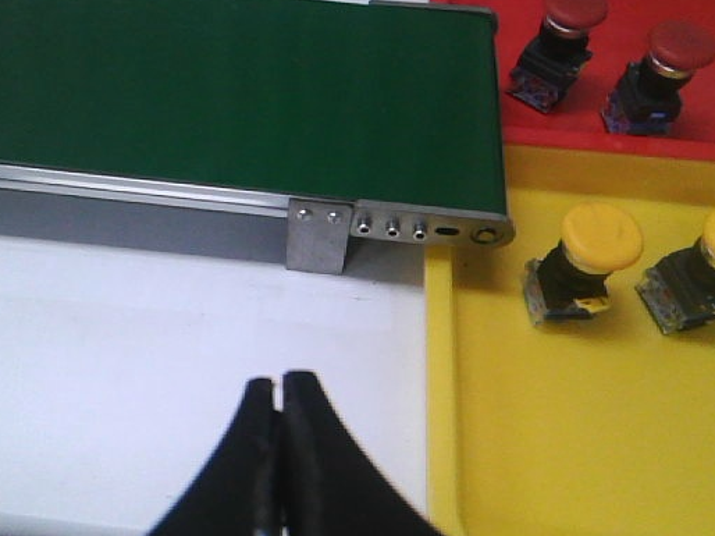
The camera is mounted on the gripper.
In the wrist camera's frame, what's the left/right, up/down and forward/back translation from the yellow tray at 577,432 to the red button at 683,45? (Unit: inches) 3.1 to the right; 8.2 up; 1.6 forward
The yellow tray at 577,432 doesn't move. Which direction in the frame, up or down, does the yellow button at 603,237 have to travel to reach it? down
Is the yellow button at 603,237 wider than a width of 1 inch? Yep.
